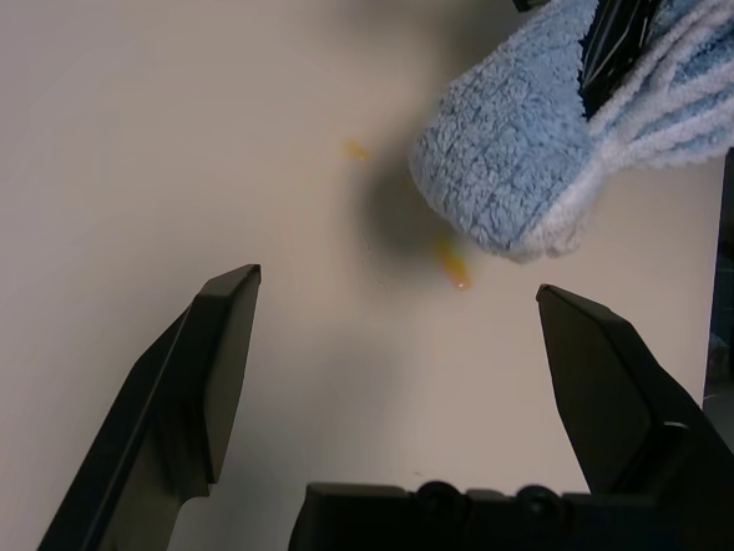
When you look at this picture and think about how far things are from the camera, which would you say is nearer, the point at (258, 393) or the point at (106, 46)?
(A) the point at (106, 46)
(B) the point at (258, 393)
B
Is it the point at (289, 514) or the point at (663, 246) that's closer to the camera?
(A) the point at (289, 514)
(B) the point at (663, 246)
A
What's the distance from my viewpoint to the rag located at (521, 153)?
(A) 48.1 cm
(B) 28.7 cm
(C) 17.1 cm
C
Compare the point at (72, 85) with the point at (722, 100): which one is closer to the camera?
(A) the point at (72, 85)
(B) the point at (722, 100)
B
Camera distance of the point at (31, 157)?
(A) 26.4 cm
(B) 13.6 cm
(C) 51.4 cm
A
